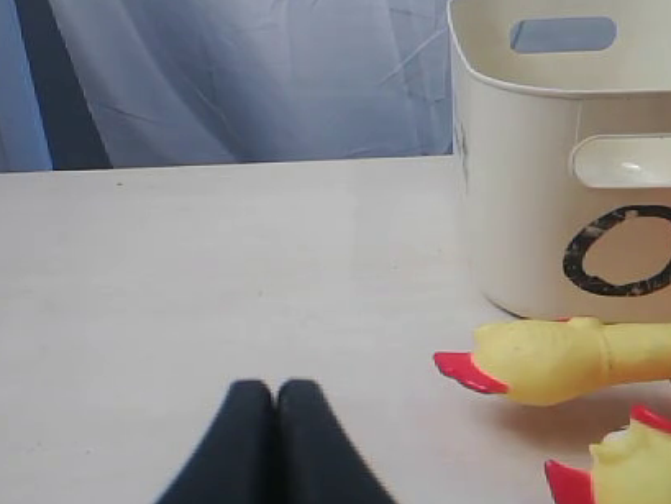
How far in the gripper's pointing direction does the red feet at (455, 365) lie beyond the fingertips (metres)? 0.234 metres
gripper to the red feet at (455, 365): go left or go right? right
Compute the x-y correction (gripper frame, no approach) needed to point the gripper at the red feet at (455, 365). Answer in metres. right 0.087 metres / down 0.127 metres
